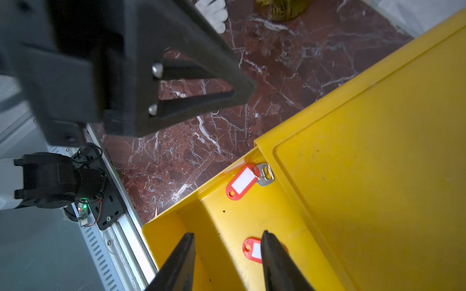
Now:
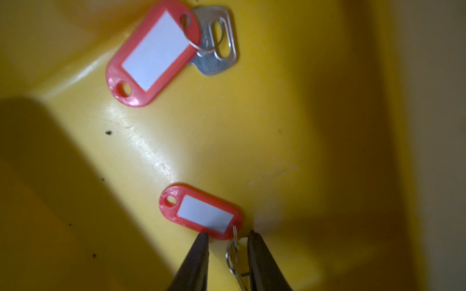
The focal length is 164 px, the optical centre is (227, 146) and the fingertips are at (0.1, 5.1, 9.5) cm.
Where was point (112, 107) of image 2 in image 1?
[226, 201]
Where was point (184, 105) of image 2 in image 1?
[254, 199]
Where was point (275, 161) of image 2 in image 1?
[300, 225]
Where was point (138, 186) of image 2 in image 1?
[234, 237]
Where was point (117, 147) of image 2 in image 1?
[226, 218]
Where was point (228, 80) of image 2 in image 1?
[270, 187]
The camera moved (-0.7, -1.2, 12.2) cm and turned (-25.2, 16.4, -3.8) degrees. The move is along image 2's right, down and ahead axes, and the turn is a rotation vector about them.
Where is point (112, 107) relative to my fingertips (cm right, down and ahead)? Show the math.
Match in image 1: (226, 201)
Lens distortion: small
Without the rotation = (226, 201) rotated by (25.2, -16.4, 3.8) degrees = (177, 125)
Shift in x = 177 - 112 = 65 px
Pixels from centre = 177 - 227 = -50 px
Depth = (focal length · move right - pixels from centre · move ahead) / shift = (164 · (-0.7) - (-50) · 12.2) / 65 = (-114.8 - (-610)) / 65 = 495.2 / 65 = 7.6 cm
Right of the camera = (x - centre x) · depth / focal length = (112 - 227) · 7.6 / 164 = -5.3 cm
Down from the camera = (y - centre y) · depth / focal length = (107 - 146) · 7.6 / 164 = -1.8 cm
From the fingertips = (right, down, depth) - fingertips = (-5.3, -1.8, 7.6) - (0.1, 5.1, 9.5) = (-5.4, -6.9, -1.9) cm
Would closing now pinch that exact spot? no
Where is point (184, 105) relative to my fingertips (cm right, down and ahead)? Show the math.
Match in image 1: (254, 199)
Lens distortion: small, but non-square pixels can throw off triangulation
Depth by eye ≈ 8.1 cm
Right of the camera = (x - centre x) · depth / focal length = (184 - 227) · 8.1 / 164 = -2.1 cm
Down from the camera = (y - centre y) · depth / focal length = (105 - 146) · 8.1 / 164 = -2.0 cm
From the fingertips = (right, down, depth) - fingertips = (-2.1, -2.0, 8.1) - (0.1, 5.1, 9.5) = (-2.2, -7.1, -1.4) cm
Would closing now pinch that exact spot? no
